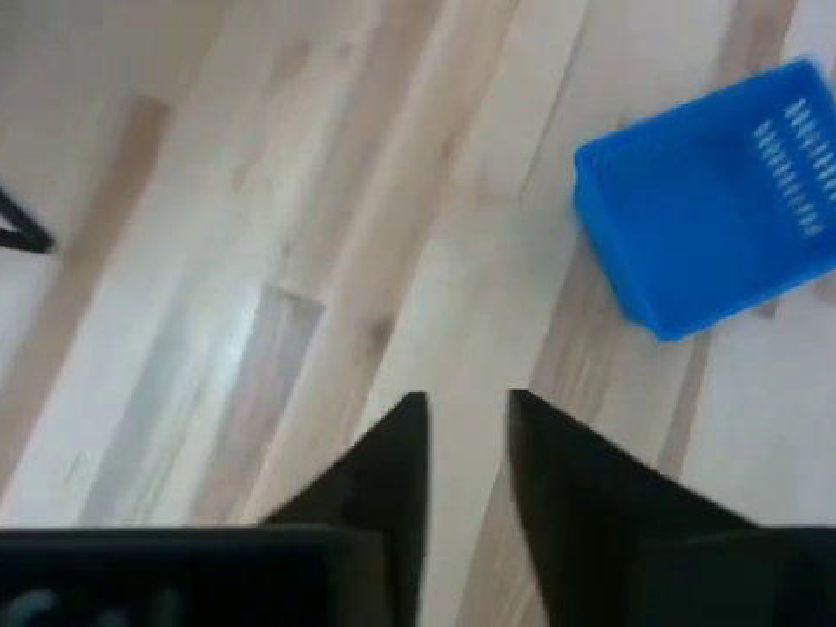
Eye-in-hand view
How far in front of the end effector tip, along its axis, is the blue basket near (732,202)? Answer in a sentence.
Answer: To be level with the blue basket near (732,202), the gripper must still advance 27.7 centimeters.
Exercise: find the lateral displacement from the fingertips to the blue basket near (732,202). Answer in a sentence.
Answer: The left-right offset of the blue basket near (732,202) with respect to the end effector is 19.8 centimeters to the right.
